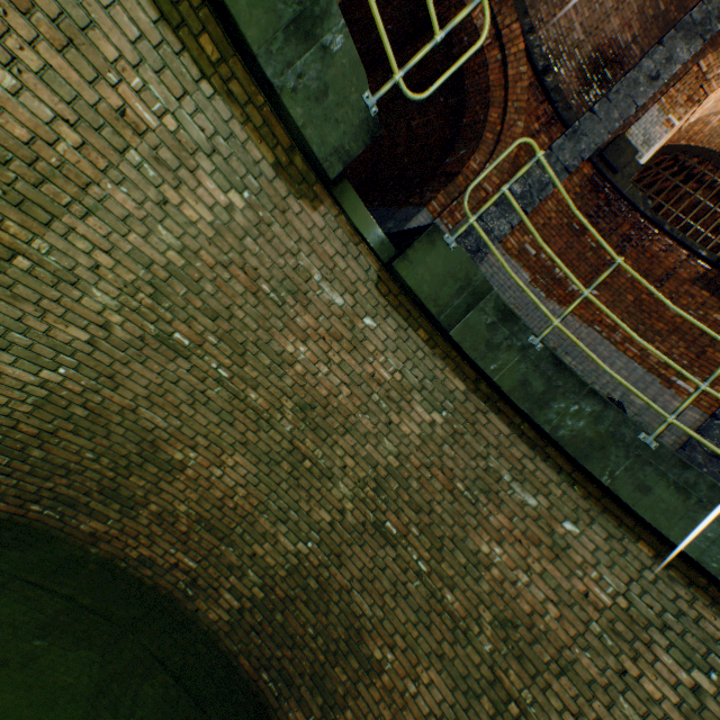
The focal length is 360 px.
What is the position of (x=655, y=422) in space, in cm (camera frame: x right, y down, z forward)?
(534, 113, 651)

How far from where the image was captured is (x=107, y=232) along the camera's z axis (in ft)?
9.04

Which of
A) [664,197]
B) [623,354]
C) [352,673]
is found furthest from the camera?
[664,197]

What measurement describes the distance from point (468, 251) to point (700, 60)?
6.37 m

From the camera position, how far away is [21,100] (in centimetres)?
211

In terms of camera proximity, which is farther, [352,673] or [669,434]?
[669,434]

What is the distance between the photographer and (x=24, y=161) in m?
2.28

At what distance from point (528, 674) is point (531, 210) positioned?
23.9ft

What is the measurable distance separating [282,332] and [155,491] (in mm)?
2204

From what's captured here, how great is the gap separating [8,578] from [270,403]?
3141mm

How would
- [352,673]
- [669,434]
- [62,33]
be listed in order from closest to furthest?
1. [62,33]
2. [352,673]
3. [669,434]

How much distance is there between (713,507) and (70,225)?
5.82 m

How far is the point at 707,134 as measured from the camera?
9688mm

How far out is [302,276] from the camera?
12.0ft

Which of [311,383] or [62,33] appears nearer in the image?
[62,33]

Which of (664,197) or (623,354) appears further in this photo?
(664,197)

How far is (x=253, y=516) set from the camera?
13.7 ft

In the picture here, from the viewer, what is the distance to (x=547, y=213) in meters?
7.40

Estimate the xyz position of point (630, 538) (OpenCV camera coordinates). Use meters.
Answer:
(2.73, 1.80, 3.63)

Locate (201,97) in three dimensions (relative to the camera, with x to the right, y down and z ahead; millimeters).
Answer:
(-1151, -1913, 2621)

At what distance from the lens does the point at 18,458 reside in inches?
129

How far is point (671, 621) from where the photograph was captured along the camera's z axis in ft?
10.7

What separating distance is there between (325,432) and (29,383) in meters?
2.72
